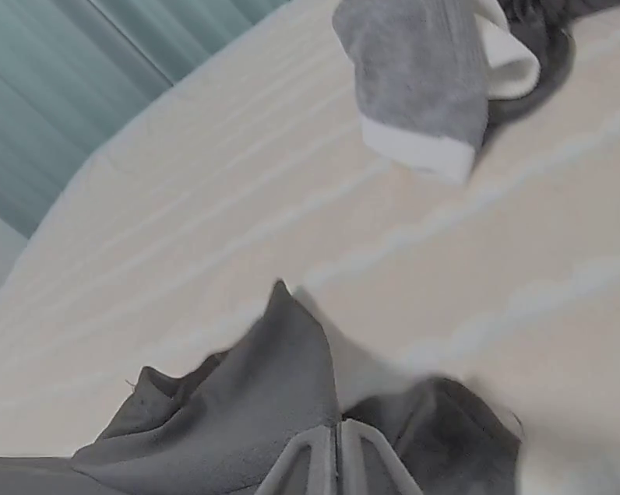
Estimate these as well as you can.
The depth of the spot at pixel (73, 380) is 38 cm.
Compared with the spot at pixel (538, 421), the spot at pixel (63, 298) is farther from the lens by 43 cm.
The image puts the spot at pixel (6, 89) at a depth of 156 cm.
